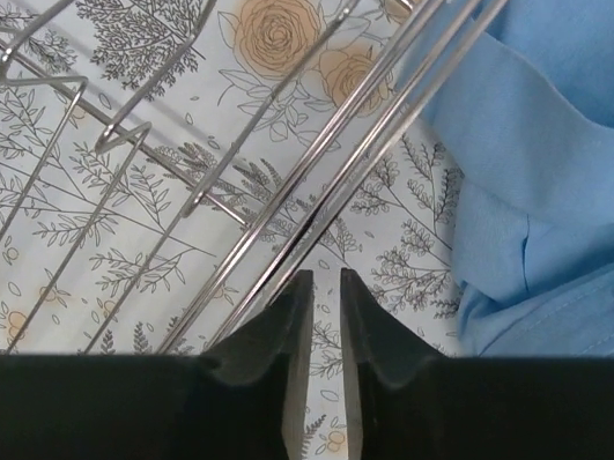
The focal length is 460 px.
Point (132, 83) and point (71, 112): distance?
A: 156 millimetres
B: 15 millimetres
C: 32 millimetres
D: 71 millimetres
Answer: C
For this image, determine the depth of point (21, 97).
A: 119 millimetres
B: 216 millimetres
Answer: B
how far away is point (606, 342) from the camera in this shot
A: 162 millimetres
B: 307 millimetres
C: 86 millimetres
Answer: A
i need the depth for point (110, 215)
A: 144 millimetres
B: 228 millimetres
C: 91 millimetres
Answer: B
